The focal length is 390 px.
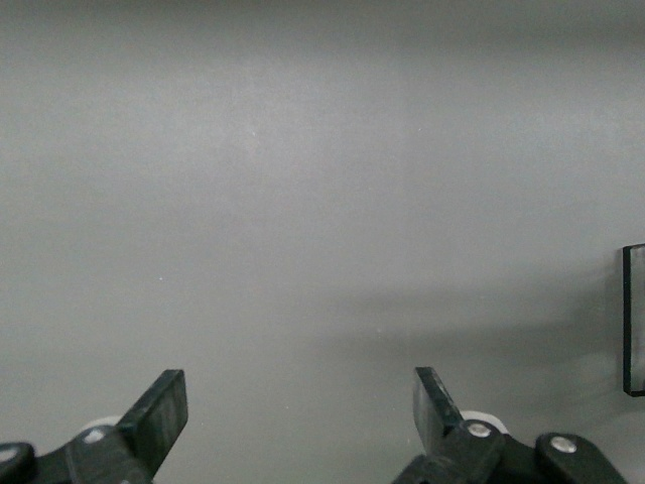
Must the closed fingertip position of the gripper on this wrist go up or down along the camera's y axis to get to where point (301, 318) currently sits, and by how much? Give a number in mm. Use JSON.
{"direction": "down", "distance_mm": 43}

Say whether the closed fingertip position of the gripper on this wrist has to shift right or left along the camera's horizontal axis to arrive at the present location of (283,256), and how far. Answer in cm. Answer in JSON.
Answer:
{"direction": "left", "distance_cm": 5.0}

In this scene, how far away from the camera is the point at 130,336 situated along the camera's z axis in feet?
1.901

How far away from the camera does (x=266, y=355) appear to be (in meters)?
0.581

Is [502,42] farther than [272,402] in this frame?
No

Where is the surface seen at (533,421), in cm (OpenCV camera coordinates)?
(31.7, 26.7, 59.0)

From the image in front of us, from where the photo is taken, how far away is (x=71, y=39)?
525 millimetres

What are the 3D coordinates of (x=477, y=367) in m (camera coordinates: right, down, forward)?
(0.226, 0.181, 0.579)

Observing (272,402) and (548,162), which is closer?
(548,162)

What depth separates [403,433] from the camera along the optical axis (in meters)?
0.595

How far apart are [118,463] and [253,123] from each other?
1.639 feet

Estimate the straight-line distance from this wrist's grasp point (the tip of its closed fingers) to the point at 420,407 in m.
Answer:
0.051

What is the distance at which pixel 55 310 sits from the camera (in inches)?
22.65

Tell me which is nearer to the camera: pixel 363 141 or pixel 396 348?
pixel 363 141

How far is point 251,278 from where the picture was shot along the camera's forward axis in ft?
1.856

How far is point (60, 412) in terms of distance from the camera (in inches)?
23.49

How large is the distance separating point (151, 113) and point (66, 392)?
440mm

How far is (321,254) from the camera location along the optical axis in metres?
0.560

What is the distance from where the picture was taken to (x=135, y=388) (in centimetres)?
59.0

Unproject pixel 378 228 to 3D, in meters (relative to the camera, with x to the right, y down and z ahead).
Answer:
(0.075, -0.025, 0.554)

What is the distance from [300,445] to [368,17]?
0.624 m

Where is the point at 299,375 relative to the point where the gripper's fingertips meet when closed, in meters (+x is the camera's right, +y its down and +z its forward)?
(-0.028, 0.131, 0.420)

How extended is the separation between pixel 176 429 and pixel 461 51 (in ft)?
1.822

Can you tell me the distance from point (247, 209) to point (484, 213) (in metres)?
0.334
